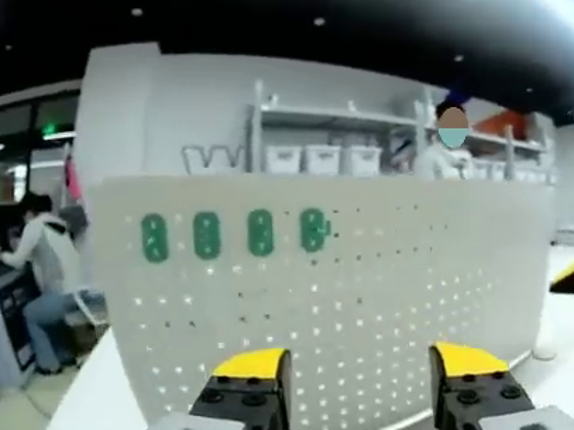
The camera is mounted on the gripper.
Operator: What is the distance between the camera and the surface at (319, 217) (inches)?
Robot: 11.8 inches
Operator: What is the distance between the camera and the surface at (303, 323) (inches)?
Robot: 11.8 inches
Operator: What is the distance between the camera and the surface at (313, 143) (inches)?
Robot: 113.7 inches
